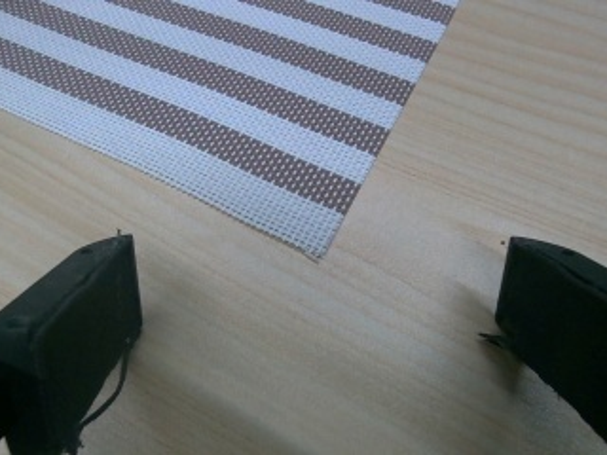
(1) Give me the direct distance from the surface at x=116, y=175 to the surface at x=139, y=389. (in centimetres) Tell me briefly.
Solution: The distance of the surface at x=116, y=175 from the surface at x=139, y=389 is about 6.1 centimetres.
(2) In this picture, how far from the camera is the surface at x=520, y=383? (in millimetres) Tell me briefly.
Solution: The range from the camera to the surface at x=520, y=383 is 96 millimetres.
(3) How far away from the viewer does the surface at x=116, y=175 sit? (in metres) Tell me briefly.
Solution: In this image, the depth of the surface at x=116, y=175 is roughly 0.117 metres.
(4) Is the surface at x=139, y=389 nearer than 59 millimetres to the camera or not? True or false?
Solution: False
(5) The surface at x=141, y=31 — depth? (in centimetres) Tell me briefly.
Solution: The distance from the camera to the surface at x=141, y=31 is 14.7 centimetres.
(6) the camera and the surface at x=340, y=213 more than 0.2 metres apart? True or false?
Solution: False
